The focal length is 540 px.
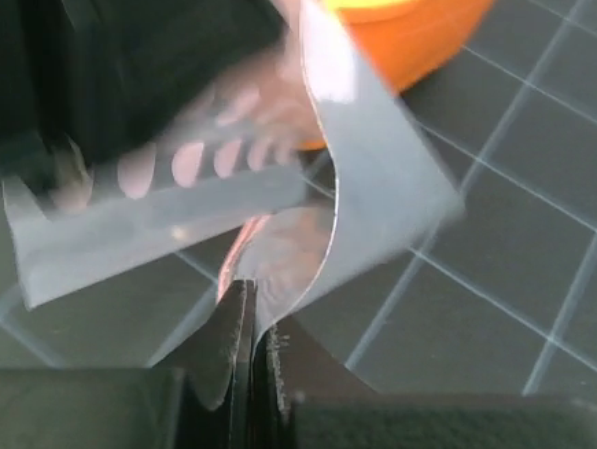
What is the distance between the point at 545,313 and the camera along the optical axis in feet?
1.31

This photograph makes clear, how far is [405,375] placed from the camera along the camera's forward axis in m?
0.36

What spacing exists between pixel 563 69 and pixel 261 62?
46.6 centimetres

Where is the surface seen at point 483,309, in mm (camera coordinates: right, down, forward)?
(133, 61, 394)

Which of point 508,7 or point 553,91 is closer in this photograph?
point 553,91

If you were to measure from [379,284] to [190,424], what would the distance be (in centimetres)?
35.5

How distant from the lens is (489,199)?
0.44 metres

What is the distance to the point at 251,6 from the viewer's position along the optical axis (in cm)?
12.5

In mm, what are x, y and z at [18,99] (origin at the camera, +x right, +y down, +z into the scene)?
(-51, -23, 95)

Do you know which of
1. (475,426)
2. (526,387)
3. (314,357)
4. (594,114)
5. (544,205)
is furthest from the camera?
(594,114)

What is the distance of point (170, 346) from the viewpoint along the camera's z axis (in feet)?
1.14

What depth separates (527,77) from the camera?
1.661 feet

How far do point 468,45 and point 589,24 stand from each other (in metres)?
0.14

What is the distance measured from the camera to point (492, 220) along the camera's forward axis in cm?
43.0

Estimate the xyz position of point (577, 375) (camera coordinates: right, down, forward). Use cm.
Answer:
(19.3, 10.5, 38.2)

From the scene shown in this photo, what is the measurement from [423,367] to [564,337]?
0.11 metres

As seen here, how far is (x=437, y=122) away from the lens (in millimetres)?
465

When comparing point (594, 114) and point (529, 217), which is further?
point (594, 114)

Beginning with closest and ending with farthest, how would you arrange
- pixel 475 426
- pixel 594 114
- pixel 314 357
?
1. pixel 475 426
2. pixel 314 357
3. pixel 594 114

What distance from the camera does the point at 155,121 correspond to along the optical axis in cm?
12.5

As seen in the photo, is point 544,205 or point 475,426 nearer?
point 475,426

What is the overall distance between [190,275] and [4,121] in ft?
0.92
